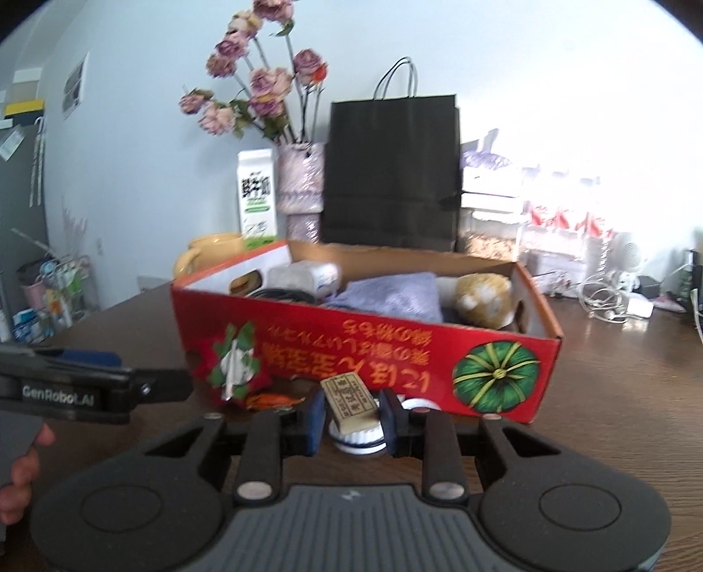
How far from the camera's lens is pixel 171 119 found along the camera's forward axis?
82.5 centimetres

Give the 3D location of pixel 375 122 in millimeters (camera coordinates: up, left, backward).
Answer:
(362, -43, -529)

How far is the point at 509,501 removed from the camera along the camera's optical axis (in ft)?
0.162

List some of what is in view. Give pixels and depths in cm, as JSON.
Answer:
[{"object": "purple pouch", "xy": [391, 295], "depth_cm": 28.2}, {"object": "red cardboard box", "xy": [396, 352], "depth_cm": 21.9}, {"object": "tan plush", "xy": [483, 299], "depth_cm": 28.5}, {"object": "small tan printed block", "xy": [352, 401], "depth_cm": 13.5}]

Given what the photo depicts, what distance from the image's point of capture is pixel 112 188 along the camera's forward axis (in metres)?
1.074

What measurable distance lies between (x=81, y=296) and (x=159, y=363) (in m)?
1.720

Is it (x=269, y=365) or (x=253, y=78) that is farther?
(x=253, y=78)

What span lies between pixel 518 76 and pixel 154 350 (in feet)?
2.511

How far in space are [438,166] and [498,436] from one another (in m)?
0.530

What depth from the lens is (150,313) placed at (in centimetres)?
40.3

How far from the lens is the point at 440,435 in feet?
0.260

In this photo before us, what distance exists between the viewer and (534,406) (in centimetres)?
20.0

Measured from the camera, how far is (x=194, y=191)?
0.887 m

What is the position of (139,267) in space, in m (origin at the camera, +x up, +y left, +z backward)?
(0.210, 0.889, -1.144)

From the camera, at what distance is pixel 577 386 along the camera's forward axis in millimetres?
246

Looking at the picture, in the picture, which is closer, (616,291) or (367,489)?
(367,489)

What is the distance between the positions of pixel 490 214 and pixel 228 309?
0.427 metres
